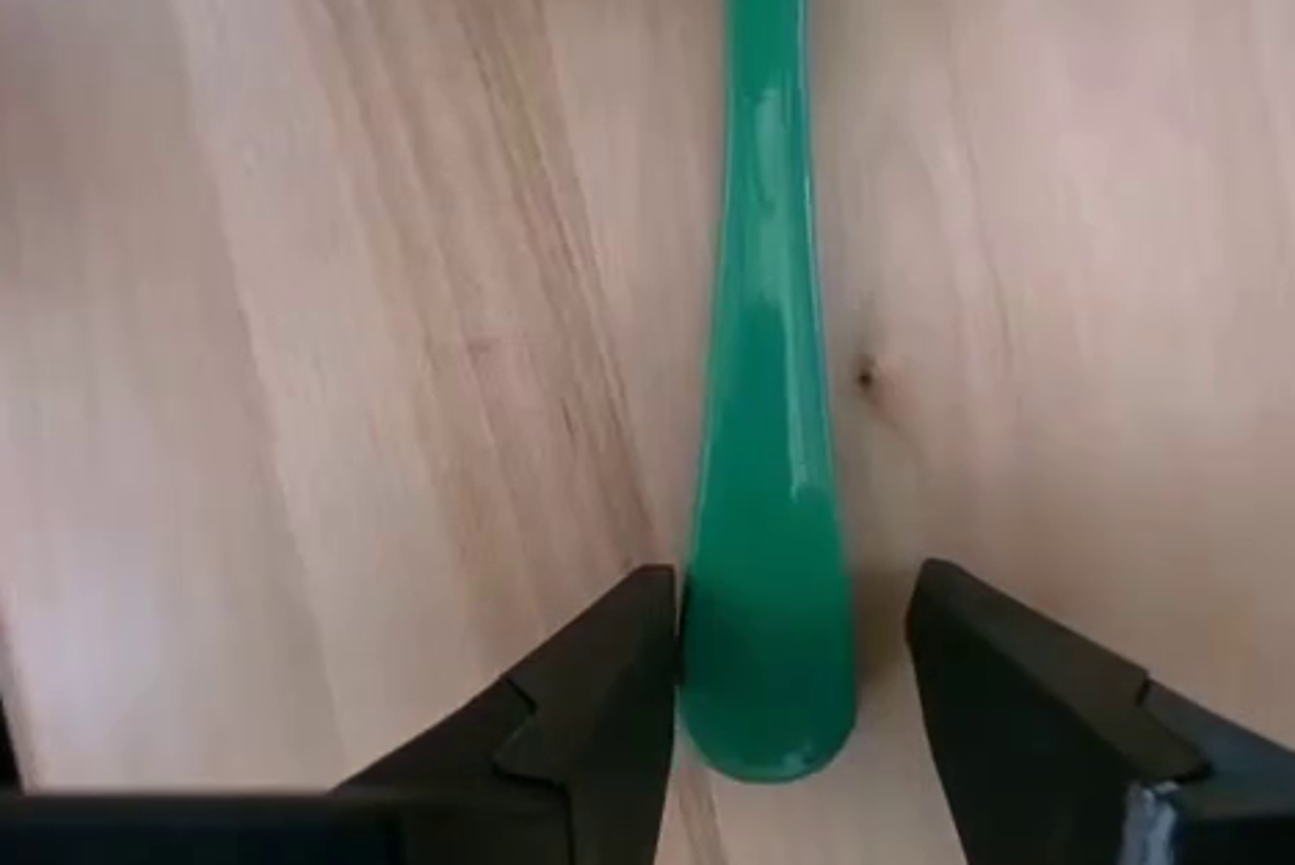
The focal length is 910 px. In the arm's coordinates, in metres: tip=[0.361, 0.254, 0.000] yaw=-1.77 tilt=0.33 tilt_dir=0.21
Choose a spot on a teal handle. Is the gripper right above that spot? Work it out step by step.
Teal handle: pixel (768, 700)
Where the gripper would land: (805, 607)
Error right in the picture ≈ -0.004 m
Error up in the picture ≈ -0.011 m
Picture right, in the arm's axes = (cos(yaw), sin(yaw)) = (cos(-1.77), sin(-1.77)) = (-0.198, -0.980)
Picture up, in the arm's axes = (-sin(yaw), cos(yaw)) = (0.980, -0.198)
Move = error right × picture right + error up × picture up = -0.004 × (-0.198, -0.980) + (-0.011) × (0.980, -0.198) = (-0.010, 0.006) m
Goal = tip + move = (0.361, 0.254) + (-0.010, 0.006) = (0.351, 0.260) m
Length of the move = √((-0.010)² + 0.006²) = 0.012 m
Lined up (within 0.02 m)? 0.012 < 0.02, so yes
